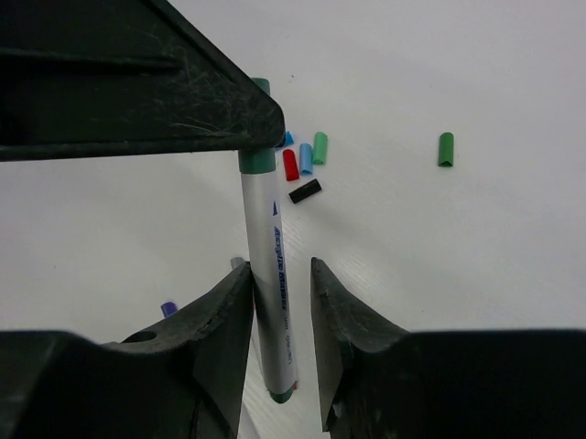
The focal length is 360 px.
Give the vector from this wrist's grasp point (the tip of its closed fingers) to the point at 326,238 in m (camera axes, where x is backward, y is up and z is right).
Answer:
(-0.175, 0.005, 0.033)

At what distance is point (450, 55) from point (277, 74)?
0.584ft

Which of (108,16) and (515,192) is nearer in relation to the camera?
(108,16)

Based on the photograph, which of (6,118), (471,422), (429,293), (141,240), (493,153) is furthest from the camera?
(141,240)

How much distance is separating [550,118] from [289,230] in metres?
0.25

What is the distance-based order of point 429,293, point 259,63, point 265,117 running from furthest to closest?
point 259,63, point 429,293, point 265,117

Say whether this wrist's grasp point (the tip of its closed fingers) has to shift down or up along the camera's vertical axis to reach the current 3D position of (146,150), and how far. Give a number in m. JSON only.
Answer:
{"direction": "up", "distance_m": 0.039}

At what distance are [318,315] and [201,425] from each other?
0.147 feet

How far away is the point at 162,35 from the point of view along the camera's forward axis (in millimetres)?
97

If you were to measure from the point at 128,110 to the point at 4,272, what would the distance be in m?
0.41

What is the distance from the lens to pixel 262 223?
123 mm

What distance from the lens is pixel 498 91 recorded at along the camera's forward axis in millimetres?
333

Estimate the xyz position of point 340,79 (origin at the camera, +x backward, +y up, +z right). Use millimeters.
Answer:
(-378, 150, 48)

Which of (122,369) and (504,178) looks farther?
(504,178)

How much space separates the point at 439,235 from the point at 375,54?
0.20m

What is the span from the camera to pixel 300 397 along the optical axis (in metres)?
0.29

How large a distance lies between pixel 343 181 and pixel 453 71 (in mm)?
155

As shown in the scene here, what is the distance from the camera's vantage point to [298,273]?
0.32 metres

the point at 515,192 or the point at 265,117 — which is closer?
the point at 265,117

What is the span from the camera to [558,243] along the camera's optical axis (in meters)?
0.28

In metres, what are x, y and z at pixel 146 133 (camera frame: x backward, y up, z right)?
(-0.099, 0.024, -0.040)

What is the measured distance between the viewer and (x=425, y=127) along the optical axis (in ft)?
1.11

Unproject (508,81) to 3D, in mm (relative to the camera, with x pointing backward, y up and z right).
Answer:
(-334, 131, 200)

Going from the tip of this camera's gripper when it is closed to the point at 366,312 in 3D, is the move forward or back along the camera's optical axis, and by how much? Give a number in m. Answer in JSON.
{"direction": "back", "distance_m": 0.058}

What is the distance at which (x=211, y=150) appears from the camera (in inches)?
4.18

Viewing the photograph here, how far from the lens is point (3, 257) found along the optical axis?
0.40 metres

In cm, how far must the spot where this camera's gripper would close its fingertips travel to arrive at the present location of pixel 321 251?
17.5
